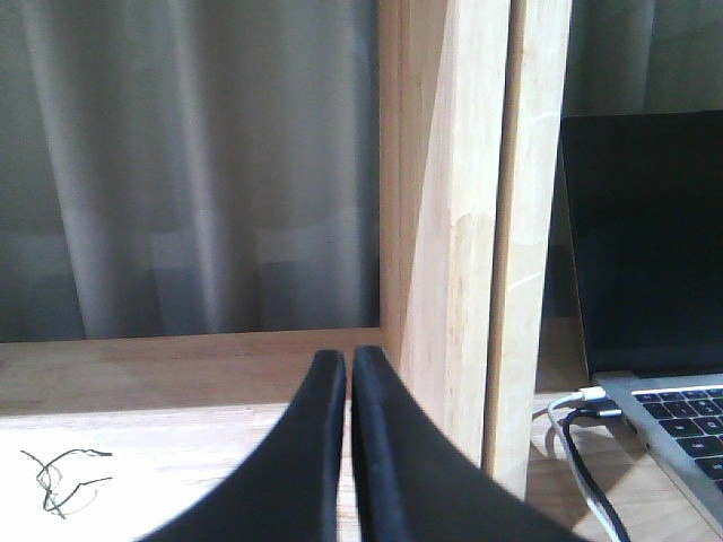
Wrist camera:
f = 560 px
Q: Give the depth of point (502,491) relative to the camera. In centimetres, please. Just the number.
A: 6.9
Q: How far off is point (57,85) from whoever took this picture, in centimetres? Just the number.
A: 53.6
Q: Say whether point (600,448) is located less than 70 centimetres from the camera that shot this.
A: Yes.
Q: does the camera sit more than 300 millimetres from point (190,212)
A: Yes.
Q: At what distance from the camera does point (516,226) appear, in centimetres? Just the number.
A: 22.8
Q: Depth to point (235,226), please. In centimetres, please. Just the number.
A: 59.8
